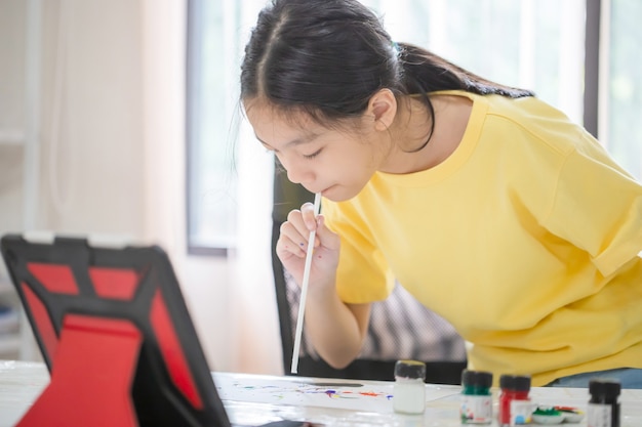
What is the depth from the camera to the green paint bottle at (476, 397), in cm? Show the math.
Opposite edges: (478, 371), (475, 424)
Actual span across the view ≈ 6.1 cm
Apparent span = √((478 - 475)² + (424 - 371)²) = 53 px
Focal length ≈ 1530 px
Depth = focal length × actual span / apparent span = 1530 × 6.1 / 53 = 176.1 cm
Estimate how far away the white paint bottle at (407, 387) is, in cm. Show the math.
Opposite edges: (411, 360), (409, 414)
Actual span across the view ≈ 6.5 cm
Apparent span = √((411 - 409)² + (414 - 360)²) = 54 px
Depth = focal length × actual span / apparent span = 1530 × 6.5 / 54 = 184.2 cm
